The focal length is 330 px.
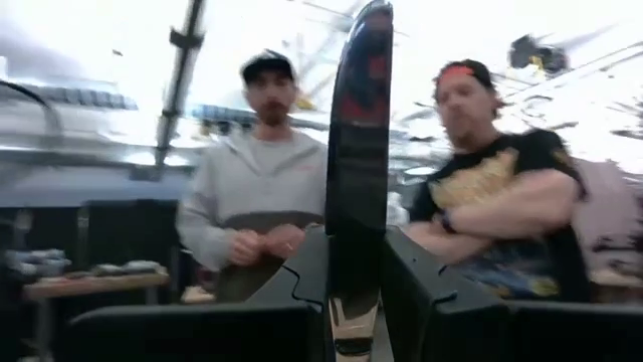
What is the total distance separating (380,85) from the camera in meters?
0.088

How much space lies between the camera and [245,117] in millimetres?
4297

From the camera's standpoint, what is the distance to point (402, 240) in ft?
0.297

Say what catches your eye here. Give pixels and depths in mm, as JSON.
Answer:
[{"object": "knife", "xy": [358, 151], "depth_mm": 89}]

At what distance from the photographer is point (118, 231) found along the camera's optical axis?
3.855m

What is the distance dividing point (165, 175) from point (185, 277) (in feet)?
4.969

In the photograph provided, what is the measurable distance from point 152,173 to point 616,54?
220.44 inches

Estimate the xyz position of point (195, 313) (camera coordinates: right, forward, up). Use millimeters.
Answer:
(-13, 34, -14)

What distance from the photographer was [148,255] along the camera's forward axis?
3.862 meters

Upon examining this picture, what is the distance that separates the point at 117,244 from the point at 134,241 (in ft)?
0.583

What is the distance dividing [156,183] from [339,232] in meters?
4.805

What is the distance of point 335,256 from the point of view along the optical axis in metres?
0.080

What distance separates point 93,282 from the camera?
2076 millimetres

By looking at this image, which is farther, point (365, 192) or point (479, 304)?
point (365, 192)

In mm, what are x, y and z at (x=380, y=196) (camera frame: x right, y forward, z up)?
(16, 89, -4)

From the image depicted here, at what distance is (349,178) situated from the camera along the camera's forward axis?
8.9cm

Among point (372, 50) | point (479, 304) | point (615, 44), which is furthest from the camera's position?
point (615, 44)

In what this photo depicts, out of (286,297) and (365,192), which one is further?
(365,192)
